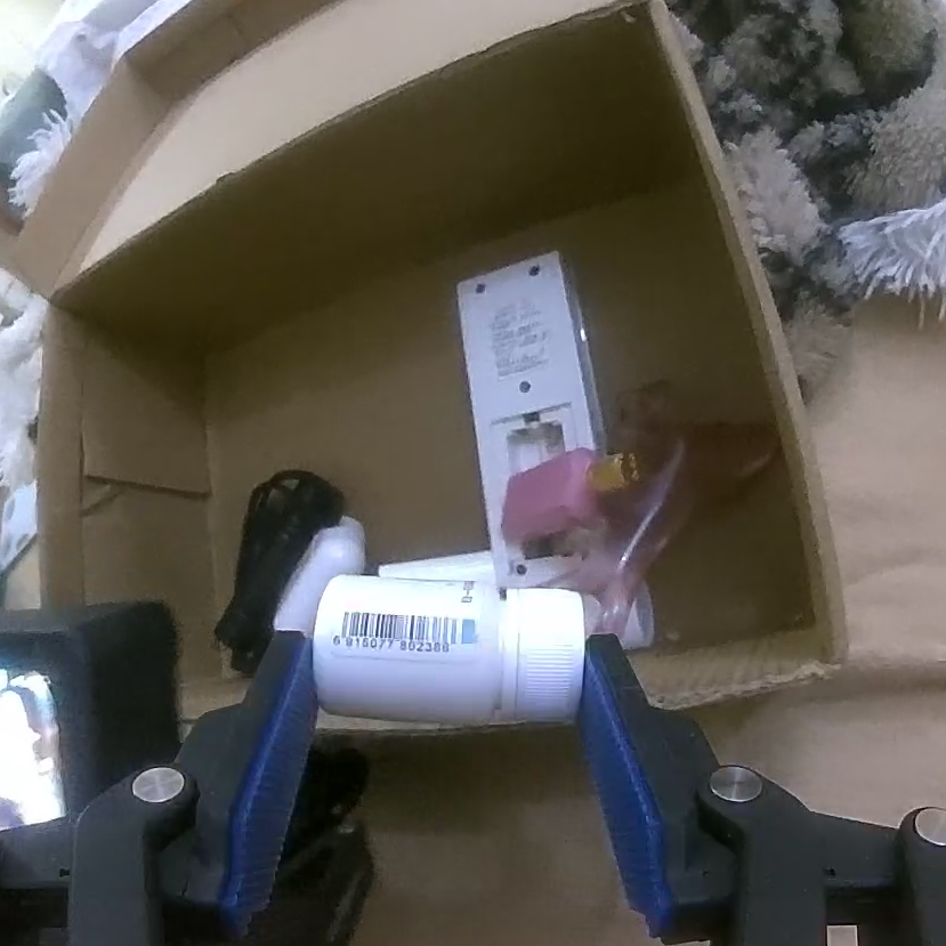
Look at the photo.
In a depth image where larger numbers mean farther from the camera, which would have the smaller value, the pink bottle @ (550, 499) or the white pill bottle @ (443, 644)? The white pill bottle.
If the white pill bottle @ (443, 644) gets picked up only if it is not closer to the camera than the white remote, does the white pill bottle @ (443, 644) get picked up? No.
